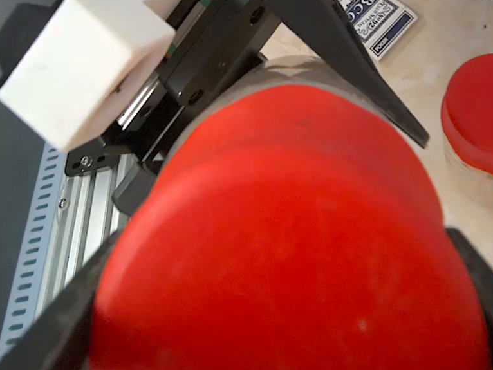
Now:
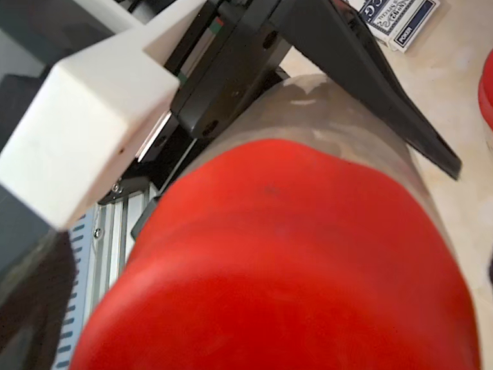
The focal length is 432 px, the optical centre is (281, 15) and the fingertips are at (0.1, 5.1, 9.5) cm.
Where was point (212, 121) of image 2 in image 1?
[197, 91]
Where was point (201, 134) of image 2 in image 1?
[187, 103]
